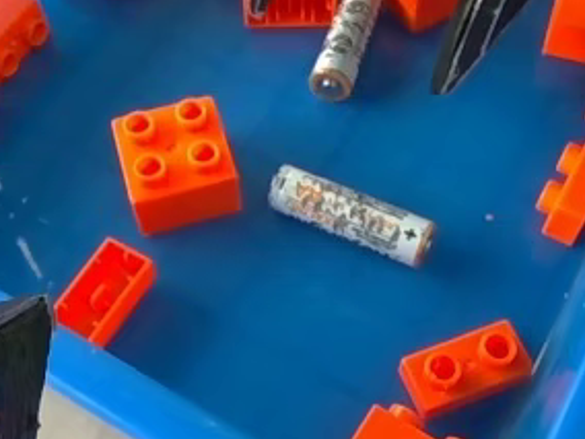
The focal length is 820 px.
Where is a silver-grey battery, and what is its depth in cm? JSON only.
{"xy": [371, 223], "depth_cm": 21.6}
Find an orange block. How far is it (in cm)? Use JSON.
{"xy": [178, 167], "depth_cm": 22.1}
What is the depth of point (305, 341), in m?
0.21
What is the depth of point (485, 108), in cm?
24.7
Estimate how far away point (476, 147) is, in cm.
24.1
